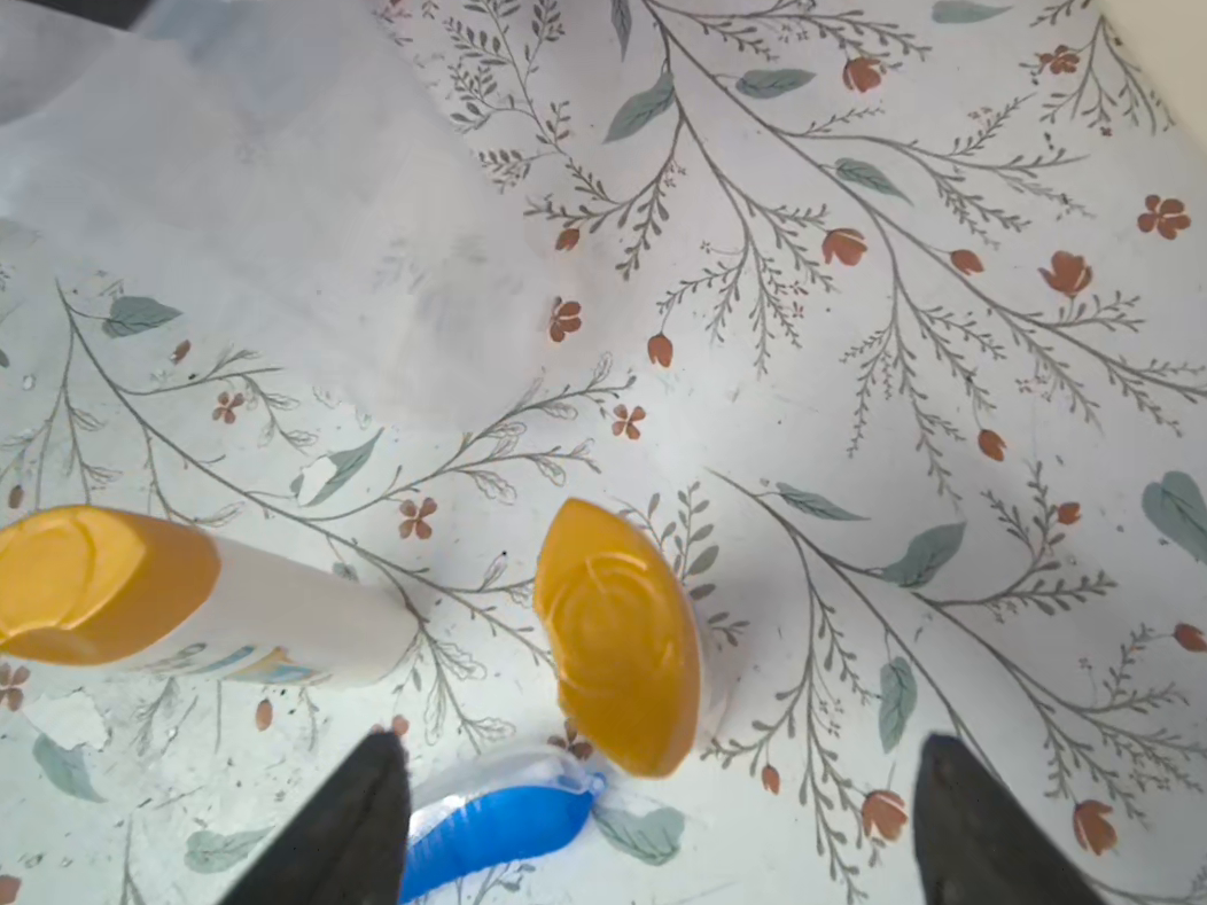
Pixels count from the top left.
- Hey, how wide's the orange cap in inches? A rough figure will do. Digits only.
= 1
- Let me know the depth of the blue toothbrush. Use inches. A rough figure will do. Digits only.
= 8
